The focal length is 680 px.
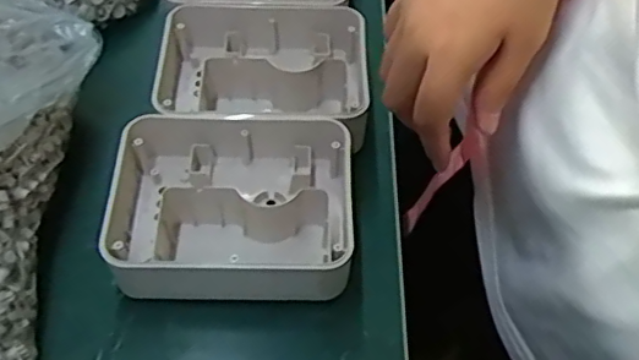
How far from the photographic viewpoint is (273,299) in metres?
0.369

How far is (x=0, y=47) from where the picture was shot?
1.245 ft

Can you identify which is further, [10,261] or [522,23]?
[10,261]

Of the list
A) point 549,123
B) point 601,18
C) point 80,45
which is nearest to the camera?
point 601,18

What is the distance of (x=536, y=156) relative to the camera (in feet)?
1.099

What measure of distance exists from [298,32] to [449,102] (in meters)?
0.173

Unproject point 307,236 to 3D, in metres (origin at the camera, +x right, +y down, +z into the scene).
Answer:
(-0.007, 0.032, 0.387)

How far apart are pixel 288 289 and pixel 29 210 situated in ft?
0.473

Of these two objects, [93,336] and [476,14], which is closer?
[476,14]

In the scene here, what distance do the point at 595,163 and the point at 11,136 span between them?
275 millimetres

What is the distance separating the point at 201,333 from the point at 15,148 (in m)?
0.134

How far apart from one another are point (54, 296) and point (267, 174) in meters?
0.139

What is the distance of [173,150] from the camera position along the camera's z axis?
410mm

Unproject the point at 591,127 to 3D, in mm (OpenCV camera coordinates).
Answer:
(118, -22, 295)

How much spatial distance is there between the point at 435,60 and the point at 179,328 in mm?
189

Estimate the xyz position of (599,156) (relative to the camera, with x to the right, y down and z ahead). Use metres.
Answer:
(0.120, -0.010, 0.292)

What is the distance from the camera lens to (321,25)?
0.455 meters

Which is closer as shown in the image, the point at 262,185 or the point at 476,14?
the point at 476,14

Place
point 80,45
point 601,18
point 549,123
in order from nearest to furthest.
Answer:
point 601,18 < point 549,123 < point 80,45

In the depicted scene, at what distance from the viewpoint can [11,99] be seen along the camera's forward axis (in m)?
0.339

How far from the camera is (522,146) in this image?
349 mm

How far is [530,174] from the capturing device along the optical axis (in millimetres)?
346

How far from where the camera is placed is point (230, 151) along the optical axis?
40.8cm
